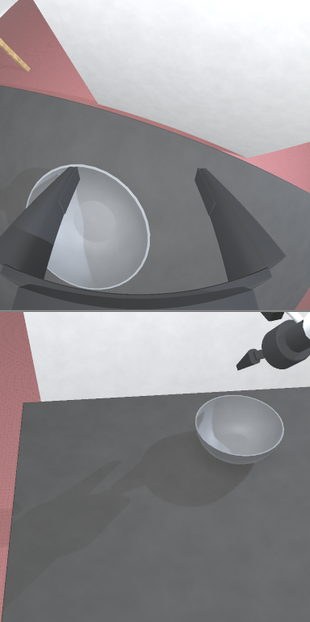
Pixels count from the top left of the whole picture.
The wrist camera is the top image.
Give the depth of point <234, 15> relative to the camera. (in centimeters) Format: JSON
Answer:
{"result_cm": 24.2}
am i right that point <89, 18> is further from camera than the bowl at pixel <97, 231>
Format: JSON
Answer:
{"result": true}
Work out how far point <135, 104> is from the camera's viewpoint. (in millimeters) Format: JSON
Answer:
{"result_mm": 963}
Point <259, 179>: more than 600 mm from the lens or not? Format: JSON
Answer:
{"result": false}
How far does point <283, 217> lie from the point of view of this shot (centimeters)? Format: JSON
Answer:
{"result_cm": 26.2}
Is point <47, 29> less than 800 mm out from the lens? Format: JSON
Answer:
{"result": false}
